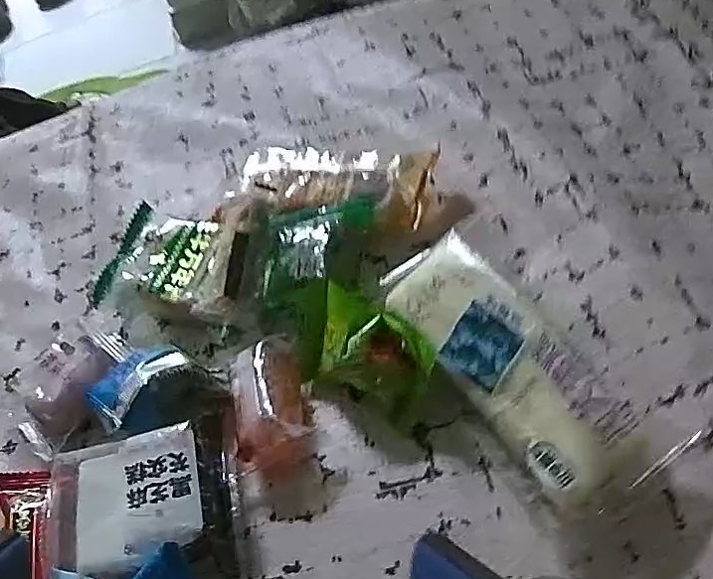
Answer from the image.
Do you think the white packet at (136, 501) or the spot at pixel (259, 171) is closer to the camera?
the white packet at (136, 501)

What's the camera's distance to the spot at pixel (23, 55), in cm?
151 cm

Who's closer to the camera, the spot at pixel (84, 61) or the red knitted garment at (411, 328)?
This photo doesn't show any red knitted garment.

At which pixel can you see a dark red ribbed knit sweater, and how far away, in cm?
This photo doesn't show any dark red ribbed knit sweater.

